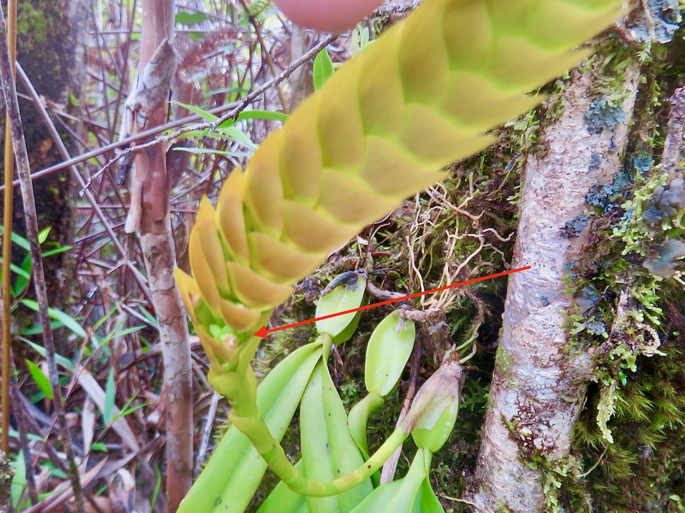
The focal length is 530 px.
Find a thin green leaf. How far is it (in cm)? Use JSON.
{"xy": [58, 316], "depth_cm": 40.4}
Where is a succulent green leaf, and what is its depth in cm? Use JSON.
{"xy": [234, 473], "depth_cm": 20.9}
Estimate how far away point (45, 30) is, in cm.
43.2
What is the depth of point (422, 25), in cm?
9.0
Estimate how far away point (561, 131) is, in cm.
17.7
